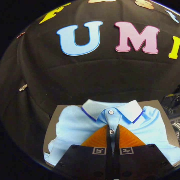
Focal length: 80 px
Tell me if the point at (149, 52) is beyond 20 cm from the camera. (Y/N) Y
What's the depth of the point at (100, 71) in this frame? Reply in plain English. Roughly 62.3 cm.
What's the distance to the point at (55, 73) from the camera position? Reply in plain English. The point at (55, 73) sits about 65.9 cm away.
